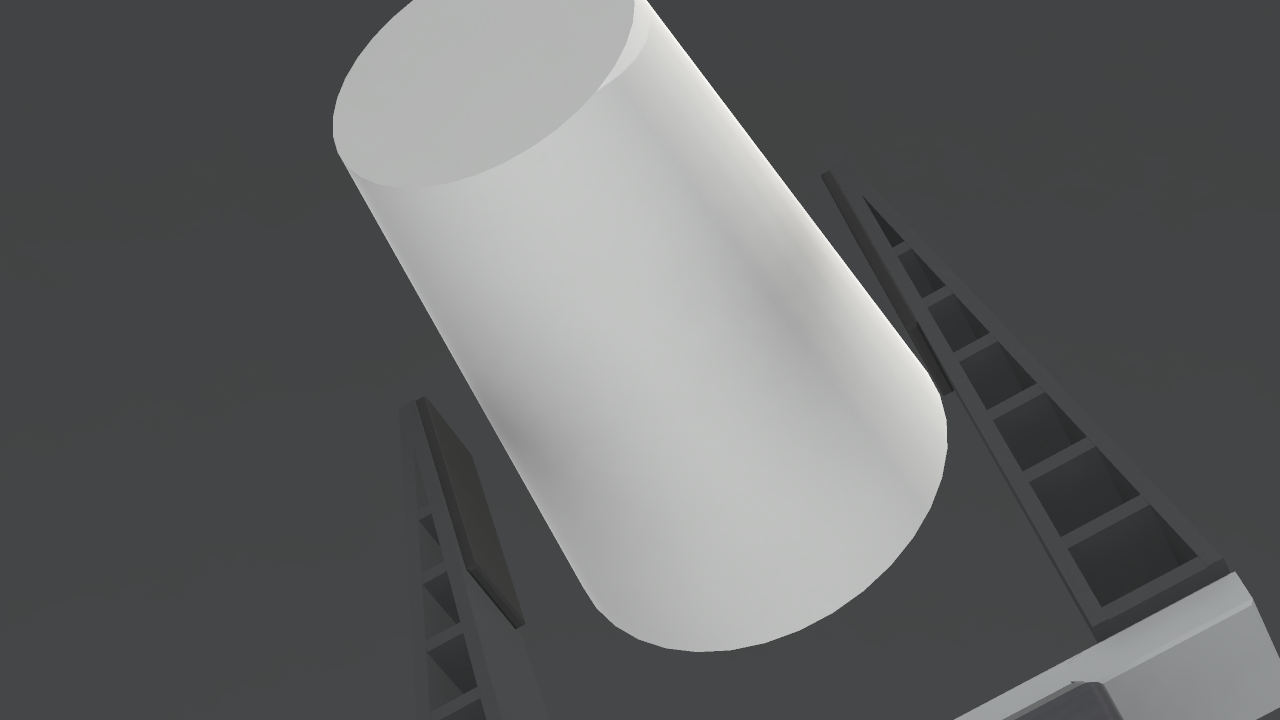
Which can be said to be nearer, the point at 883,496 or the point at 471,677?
the point at 471,677

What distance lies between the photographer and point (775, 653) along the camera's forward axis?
1706 mm

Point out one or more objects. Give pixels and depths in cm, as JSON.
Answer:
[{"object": "cup", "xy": [643, 315], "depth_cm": 38.0}]

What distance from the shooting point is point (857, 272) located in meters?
2.068

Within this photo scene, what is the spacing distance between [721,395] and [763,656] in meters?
1.329

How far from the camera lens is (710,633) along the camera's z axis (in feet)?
1.398

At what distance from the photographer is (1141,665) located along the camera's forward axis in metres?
0.308

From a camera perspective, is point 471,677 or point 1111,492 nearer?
point 1111,492

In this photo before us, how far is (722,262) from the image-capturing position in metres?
0.384

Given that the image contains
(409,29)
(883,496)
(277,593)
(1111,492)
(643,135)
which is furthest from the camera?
(277,593)

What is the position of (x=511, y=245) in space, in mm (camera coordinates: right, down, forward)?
(-20, -18, 369)

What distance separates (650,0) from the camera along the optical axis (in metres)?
2.437

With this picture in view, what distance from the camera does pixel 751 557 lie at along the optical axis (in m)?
0.413

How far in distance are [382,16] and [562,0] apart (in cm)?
206.7

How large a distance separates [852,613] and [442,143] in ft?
4.586

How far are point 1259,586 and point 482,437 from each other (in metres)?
0.601

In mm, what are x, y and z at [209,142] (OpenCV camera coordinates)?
(-399, -201, 2230)

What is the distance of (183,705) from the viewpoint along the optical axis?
5.469ft
